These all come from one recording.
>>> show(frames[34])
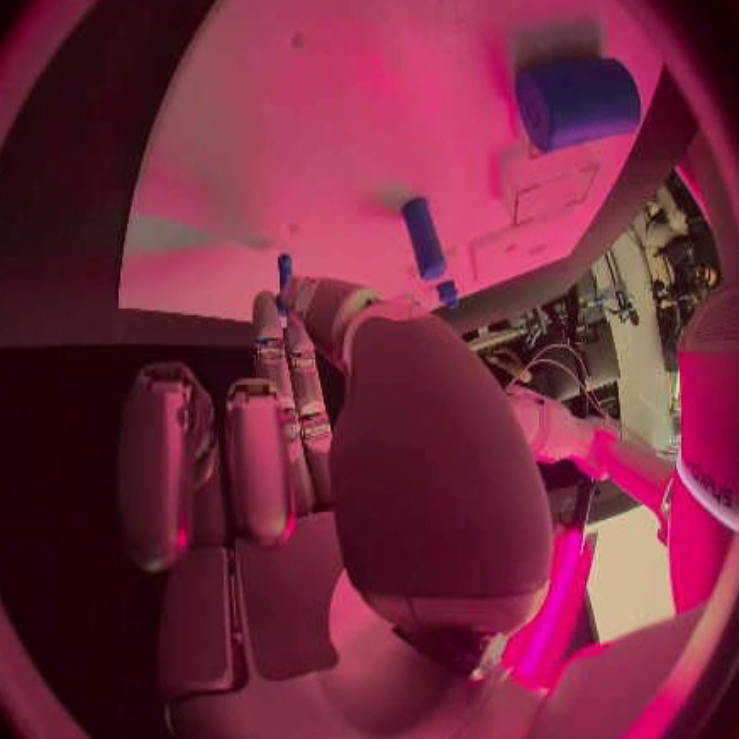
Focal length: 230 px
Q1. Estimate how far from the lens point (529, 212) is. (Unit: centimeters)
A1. Along the camera's viewing axis, point (529, 212) is 13.0 centimeters out.

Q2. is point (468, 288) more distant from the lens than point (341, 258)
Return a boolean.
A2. True

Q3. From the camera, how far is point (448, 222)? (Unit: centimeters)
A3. The distance between the lens and point (448, 222) is 16.0 centimeters.

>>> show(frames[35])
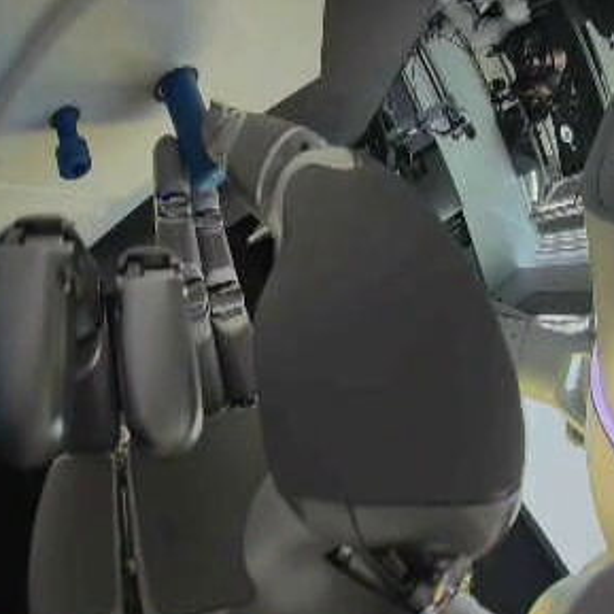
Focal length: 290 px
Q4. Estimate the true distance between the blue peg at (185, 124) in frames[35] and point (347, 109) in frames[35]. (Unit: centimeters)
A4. The 3D distance between the blue peg at (185, 124) in frames[35] and point (347, 109) in frames[35] comes to 29.1 centimeters.

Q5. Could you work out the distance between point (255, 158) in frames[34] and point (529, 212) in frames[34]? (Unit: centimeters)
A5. As the crow flies, point (255, 158) in frames[34] to point (529, 212) in frames[34] is 17.7 centimeters.

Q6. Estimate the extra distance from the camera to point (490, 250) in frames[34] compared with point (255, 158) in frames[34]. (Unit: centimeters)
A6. Seen from the camera, point (490, 250) in frames[34] lies further off than point (255, 158) in frames[34] by about 12.9 centimeters.

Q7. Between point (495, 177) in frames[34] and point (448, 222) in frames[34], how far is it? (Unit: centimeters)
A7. The distance from point (448, 222) in frames[34] to point (495, 177) in frames[34] is 4.9 centimeters.

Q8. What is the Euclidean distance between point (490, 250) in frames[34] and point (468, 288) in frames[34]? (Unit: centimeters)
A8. Measured point to point, point (490, 250) in frames[34] and point (468, 288) in frames[34] are 11.2 centimeters apart.

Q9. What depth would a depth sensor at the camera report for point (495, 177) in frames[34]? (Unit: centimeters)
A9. Point (495, 177) in frames[34] has a depth from the camera of 11.7 centimeters.

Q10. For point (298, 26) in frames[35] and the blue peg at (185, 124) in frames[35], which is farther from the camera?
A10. Out of point (298, 26) in frames[35] and the blue peg at (185, 124) in frames[35], the one further from the camera is point (298, 26) in frames[35].

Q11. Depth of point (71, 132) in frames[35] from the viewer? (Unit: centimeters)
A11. Point (71, 132) in frames[35] appears at a camera distance of 7.1 centimeters.

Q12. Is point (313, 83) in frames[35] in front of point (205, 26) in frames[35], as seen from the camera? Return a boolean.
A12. False

